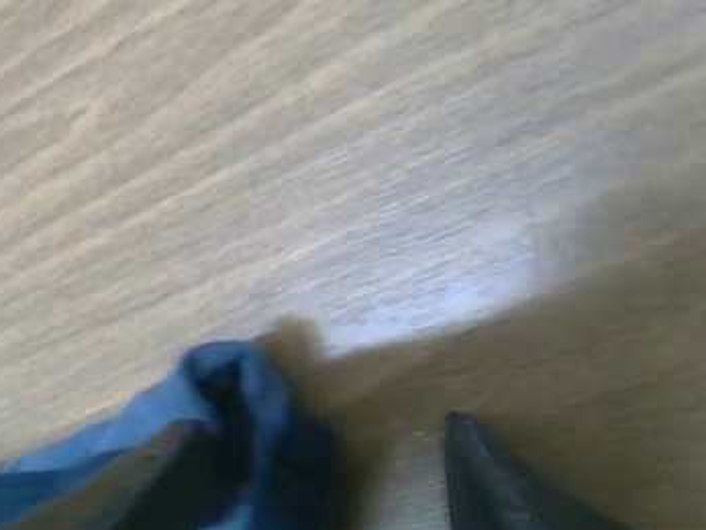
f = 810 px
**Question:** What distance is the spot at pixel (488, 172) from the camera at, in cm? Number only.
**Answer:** 14.1

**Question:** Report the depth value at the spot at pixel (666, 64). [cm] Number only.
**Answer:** 12.6

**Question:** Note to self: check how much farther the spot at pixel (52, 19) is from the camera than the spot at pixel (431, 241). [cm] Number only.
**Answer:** 4.0

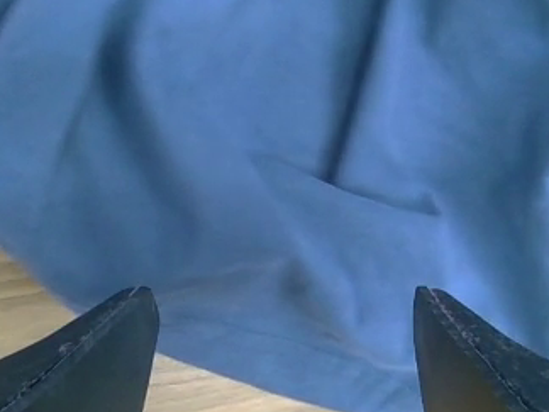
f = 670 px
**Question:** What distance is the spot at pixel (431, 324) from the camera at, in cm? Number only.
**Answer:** 13.0

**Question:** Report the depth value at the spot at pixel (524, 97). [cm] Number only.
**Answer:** 20.6

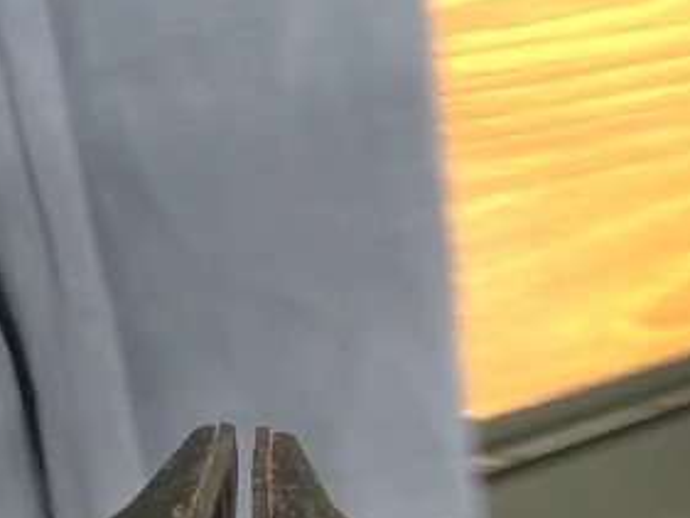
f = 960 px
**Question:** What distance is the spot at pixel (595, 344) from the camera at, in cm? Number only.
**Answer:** 29.3

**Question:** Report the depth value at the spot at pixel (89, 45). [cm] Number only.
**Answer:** 21.2

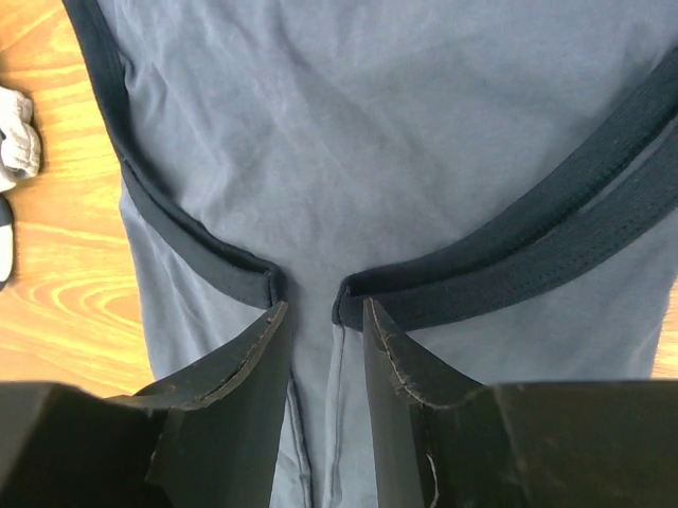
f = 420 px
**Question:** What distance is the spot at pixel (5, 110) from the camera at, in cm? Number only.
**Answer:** 26.1

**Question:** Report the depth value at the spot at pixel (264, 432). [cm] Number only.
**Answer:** 9.6

